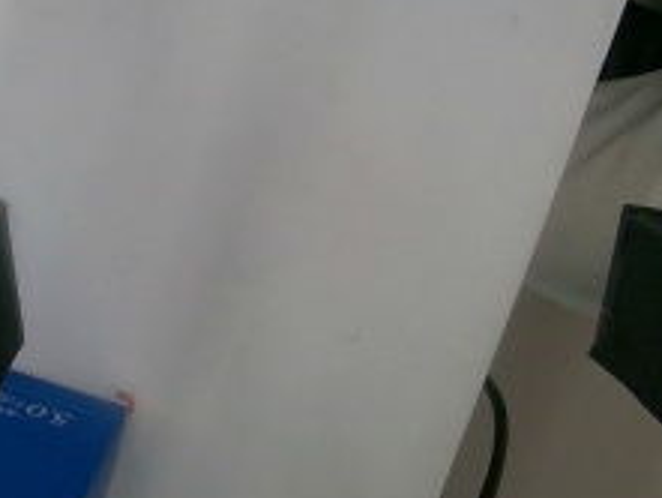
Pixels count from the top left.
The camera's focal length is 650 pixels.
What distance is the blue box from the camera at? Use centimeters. 21.7 centimeters
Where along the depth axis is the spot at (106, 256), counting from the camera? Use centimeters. 26.7 centimeters
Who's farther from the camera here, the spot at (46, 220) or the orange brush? There isn't an orange brush in this view.
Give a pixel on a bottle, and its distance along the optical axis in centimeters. I can't see the bottle here.
